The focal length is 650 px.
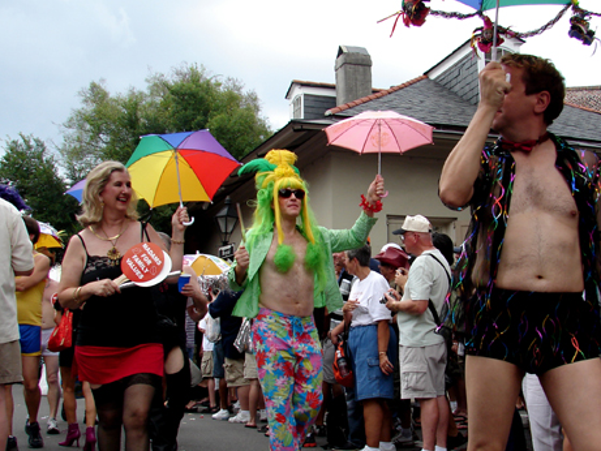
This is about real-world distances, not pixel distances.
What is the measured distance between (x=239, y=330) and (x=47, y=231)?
270cm

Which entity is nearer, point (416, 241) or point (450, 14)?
point (450, 14)

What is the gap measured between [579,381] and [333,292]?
8.65 feet

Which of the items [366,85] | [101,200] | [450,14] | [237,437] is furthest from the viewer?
[366,85]

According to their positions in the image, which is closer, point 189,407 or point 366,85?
point 189,407

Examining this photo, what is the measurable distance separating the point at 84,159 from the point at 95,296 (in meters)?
41.7

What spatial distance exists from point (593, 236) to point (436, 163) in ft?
37.1

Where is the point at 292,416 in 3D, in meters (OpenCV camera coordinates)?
(-0.05, 1.30, 4.39)

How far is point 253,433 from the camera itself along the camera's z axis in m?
7.88

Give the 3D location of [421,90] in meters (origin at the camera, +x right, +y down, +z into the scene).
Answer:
(2.94, -3.26, 15.77)

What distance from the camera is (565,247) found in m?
2.42

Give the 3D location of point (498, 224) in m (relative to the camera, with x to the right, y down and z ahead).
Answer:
(0.76, 0.00, 2.46)

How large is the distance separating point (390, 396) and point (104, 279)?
9.98ft

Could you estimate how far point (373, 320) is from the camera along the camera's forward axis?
6.07 m

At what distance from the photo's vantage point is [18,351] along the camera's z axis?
14.0ft

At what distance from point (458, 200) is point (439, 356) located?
11.0 feet

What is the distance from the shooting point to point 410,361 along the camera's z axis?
5.47 metres

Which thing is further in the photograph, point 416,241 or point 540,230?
point 416,241

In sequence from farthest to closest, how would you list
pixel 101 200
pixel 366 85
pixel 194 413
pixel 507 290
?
pixel 366 85, pixel 194 413, pixel 101 200, pixel 507 290

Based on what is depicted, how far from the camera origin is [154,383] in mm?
3793

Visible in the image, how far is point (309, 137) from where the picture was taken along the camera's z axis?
12.8m

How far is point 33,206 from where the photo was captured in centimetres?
3501

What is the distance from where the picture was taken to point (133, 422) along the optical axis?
3568 mm
